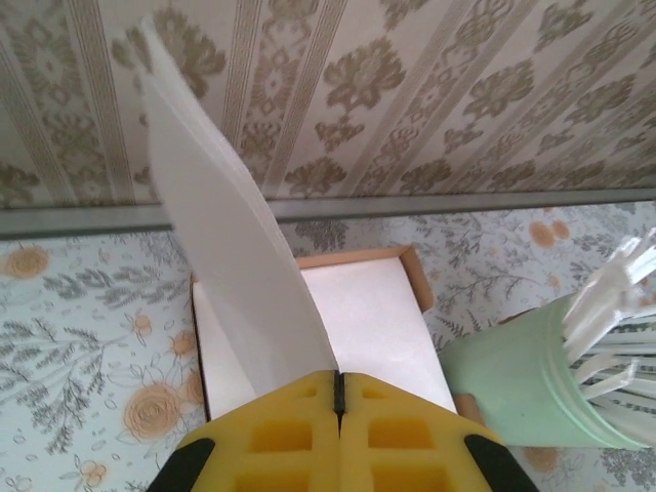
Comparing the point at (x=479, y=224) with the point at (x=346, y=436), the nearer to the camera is the point at (x=346, y=436).
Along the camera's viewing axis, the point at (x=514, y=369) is 29.9 centimeters out.
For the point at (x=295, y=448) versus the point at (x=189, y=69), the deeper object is the point at (x=189, y=69).
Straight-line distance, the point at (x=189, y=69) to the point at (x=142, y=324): 20.5 centimeters.
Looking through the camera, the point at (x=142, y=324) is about 33.2 centimeters away.
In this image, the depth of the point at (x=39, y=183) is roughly 33.8 centimeters.
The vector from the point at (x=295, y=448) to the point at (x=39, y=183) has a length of 37.0 centimeters.
